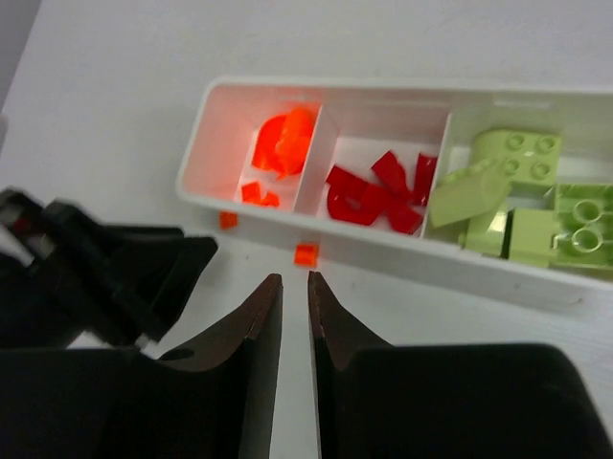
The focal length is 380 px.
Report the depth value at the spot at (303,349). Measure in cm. 27.6 cm
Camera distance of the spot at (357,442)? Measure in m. 0.037 m
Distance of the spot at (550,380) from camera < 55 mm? yes
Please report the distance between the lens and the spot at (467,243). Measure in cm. 21.4 cm
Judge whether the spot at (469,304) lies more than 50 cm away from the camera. no
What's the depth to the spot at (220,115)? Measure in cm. 29.4 cm
